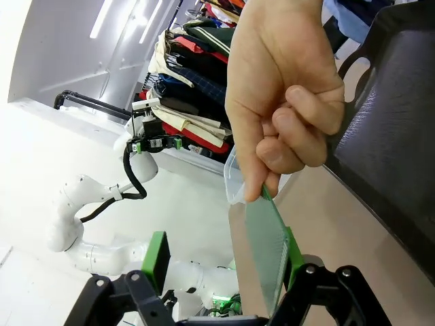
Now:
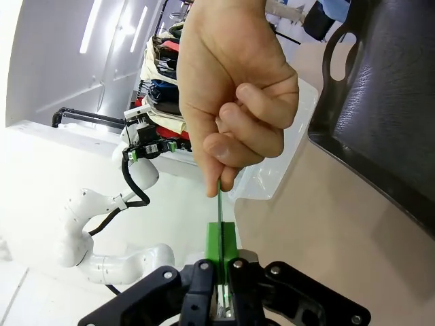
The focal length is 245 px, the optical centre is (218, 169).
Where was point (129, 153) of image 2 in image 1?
[133, 145]
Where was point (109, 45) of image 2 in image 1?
[119, 33]
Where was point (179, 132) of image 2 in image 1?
[180, 129]
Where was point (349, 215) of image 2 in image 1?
[349, 231]
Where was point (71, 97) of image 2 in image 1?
[75, 81]
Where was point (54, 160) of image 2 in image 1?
[51, 142]
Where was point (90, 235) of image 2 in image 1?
[81, 222]
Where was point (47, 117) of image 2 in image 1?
[50, 97]
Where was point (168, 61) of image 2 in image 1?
[177, 57]
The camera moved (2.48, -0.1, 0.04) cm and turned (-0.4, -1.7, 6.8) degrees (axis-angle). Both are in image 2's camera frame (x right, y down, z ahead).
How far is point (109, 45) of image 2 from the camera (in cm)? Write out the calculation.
In image 1: (119, 33)
Lens distortion: too large to triangulate
Depth by eye ≈ 330.7 cm
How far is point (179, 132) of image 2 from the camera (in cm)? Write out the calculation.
In image 1: (180, 129)
Lens distortion: small
With the camera's turn undone = (180, 129) rotated by (0.4, 1.7, -6.8) degrees = (183, 132)
Disparity in x = 183 - 179 = 4 px, too small to triangulate
Depth by eye ≈ 175.8 cm
